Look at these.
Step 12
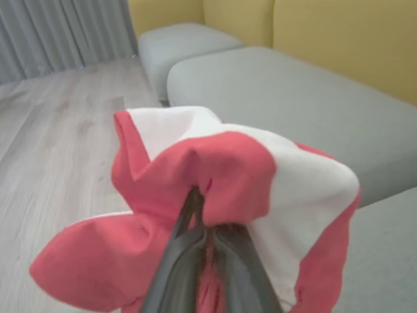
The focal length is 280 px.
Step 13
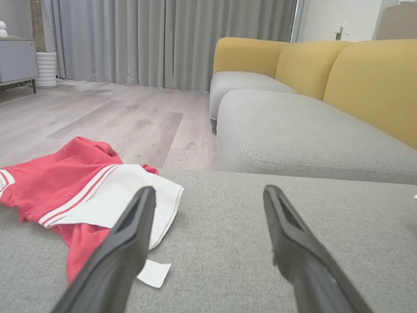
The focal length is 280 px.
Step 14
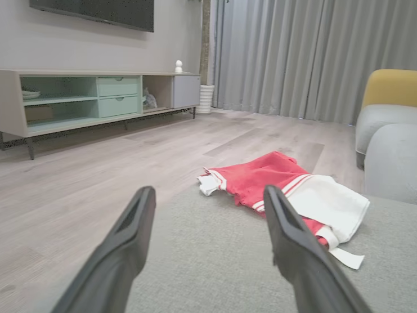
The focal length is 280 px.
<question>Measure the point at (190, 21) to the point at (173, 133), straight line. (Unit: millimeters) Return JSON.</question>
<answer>{"answer_mm": 1687}</answer>
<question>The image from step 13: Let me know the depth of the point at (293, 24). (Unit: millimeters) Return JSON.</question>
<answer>{"answer_mm": 3416}</answer>
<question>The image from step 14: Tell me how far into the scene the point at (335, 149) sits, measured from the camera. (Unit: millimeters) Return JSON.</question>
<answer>{"answer_mm": 2237}</answer>
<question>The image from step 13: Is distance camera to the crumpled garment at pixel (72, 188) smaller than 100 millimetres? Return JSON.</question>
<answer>{"answer": false}</answer>
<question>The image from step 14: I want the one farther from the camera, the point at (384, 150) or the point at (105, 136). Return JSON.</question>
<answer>{"answer": "point at (105, 136)"}</answer>
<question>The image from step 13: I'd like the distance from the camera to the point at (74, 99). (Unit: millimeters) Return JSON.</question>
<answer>{"answer_mm": 2548}</answer>
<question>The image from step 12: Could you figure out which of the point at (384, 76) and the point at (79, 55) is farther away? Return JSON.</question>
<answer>{"answer": "point at (79, 55)"}</answer>
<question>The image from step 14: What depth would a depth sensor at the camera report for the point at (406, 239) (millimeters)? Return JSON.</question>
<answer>{"answer_mm": 334}</answer>
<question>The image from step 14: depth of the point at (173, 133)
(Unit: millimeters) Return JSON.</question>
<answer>{"answer_mm": 2468}</answer>
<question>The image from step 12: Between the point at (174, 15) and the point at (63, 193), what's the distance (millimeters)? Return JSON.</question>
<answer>{"answer_mm": 1885}</answer>
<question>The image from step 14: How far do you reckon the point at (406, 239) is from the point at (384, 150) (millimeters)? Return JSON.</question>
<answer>{"answer_mm": 870}</answer>
